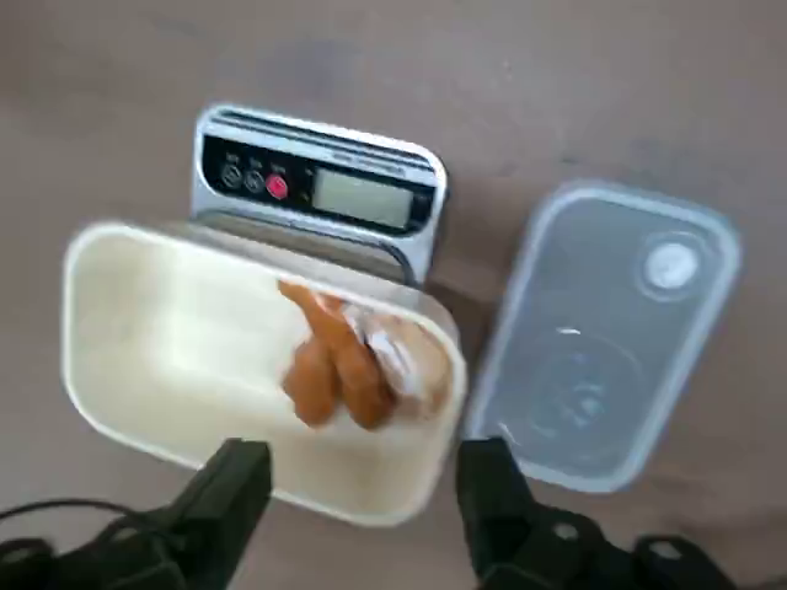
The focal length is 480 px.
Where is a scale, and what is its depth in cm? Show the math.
Location: (348, 197)
Opposite edges: (193, 159), (437, 220)
Apparent size = sqrt((437 - 193)^2 + (220 - 159)^2) = 252 px
Physical size: about 14.7 cm
Distance from the camera = focal length * physical size / apparent size = 480 * 14.7 / 252 = 28.0 cm
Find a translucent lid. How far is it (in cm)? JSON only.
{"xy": [621, 282], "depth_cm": 27.3}
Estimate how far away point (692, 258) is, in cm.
26.2
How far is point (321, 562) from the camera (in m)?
0.379
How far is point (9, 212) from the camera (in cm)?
32.7
